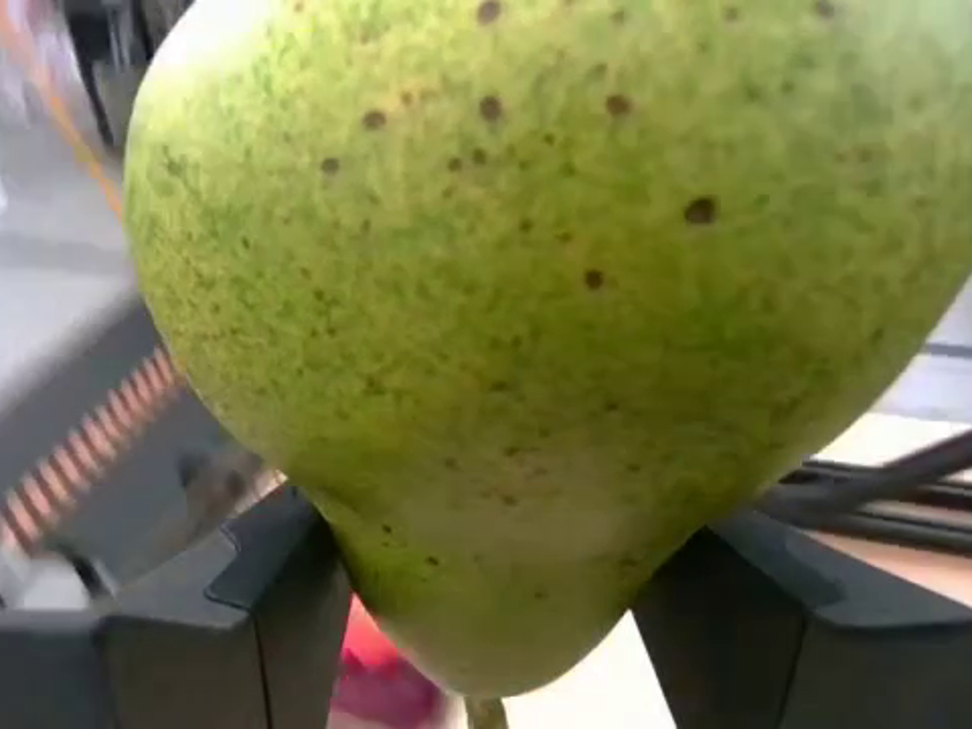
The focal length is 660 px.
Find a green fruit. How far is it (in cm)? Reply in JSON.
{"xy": [559, 239], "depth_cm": 4.5}
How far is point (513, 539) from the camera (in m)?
0.07
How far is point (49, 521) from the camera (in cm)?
175.4
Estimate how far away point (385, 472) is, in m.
0.06
